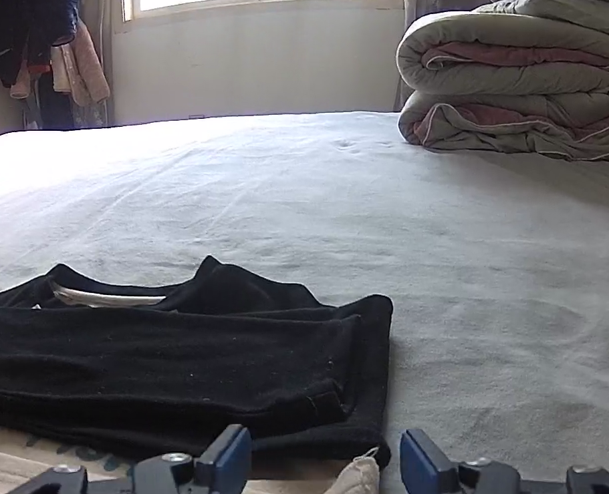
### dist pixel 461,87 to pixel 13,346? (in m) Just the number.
0.833

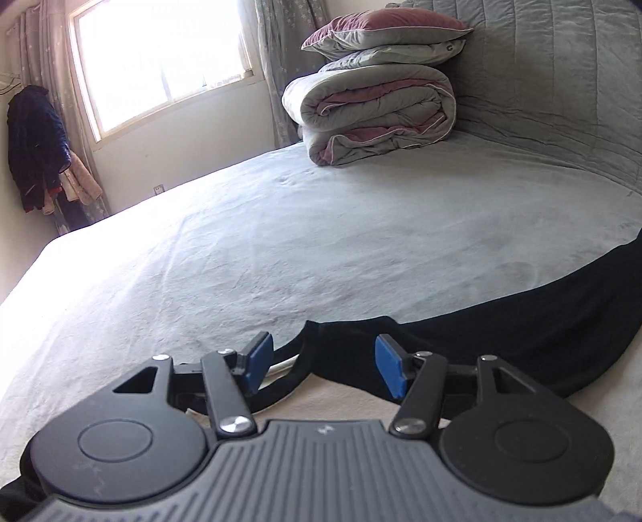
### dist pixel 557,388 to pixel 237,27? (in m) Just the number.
2.644

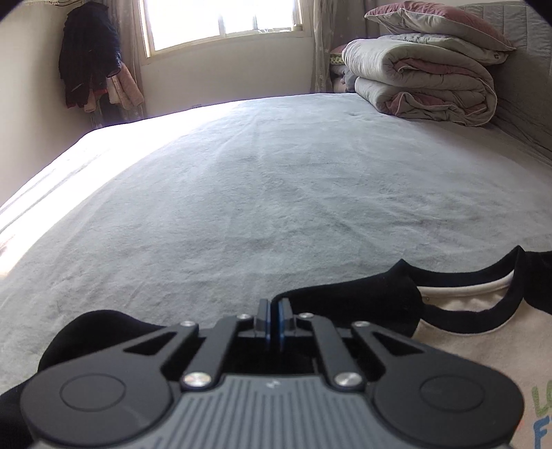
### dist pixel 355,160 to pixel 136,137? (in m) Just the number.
0.769

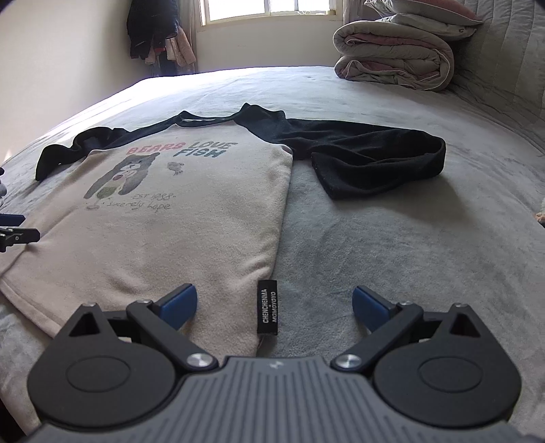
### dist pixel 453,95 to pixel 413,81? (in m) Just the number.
0.172

